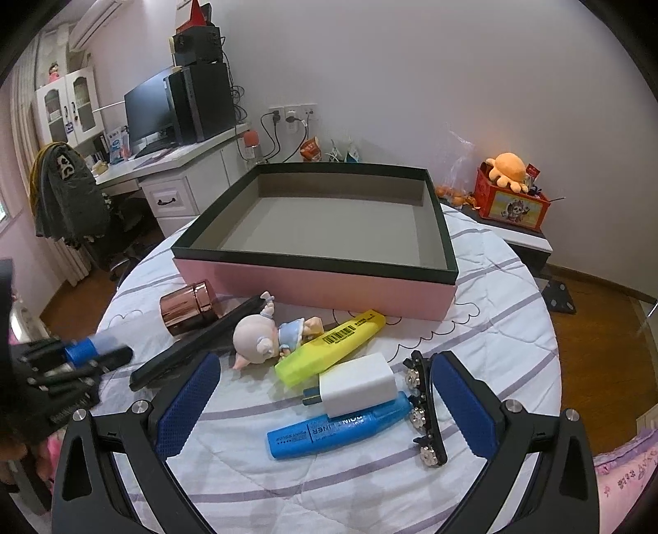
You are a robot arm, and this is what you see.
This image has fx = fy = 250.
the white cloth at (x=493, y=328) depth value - 20.0 cm.
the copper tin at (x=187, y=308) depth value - 20.7 cm.
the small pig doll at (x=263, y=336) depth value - 18.7 cm.
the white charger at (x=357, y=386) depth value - 15.0 cm.
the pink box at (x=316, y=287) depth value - 22.0 cm.
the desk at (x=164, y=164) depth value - 74.5 cm.
